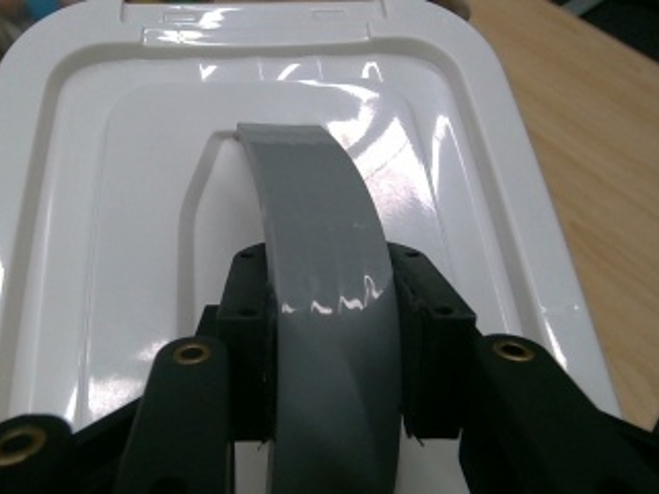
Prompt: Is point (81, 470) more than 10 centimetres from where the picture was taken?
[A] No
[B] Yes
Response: A

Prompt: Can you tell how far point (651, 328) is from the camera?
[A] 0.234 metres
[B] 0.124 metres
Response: A

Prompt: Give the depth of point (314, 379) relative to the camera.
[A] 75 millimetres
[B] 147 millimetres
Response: A

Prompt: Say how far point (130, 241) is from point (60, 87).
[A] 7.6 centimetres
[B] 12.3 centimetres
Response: A

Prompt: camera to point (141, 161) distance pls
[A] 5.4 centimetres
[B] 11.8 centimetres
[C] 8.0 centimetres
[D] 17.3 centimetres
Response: D

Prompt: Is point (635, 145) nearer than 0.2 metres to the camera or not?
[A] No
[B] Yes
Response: A

